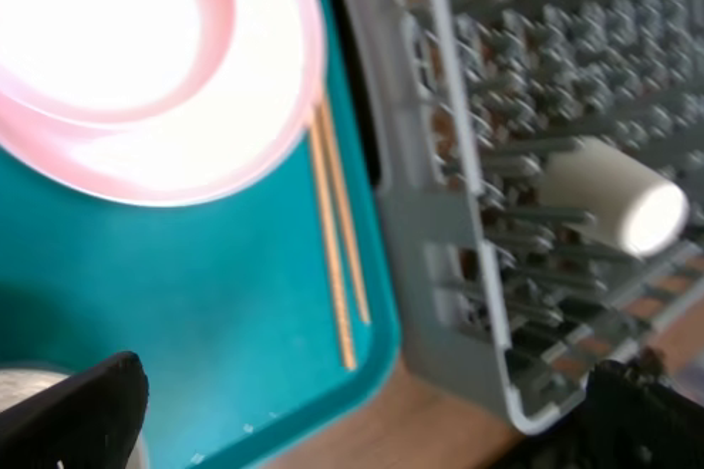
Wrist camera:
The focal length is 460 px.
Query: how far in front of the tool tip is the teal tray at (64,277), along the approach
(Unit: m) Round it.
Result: 0.13 meters more.
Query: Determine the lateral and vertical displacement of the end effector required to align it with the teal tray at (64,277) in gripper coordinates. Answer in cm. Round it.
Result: Shift 16 centimeters left and 6 centimeters down.
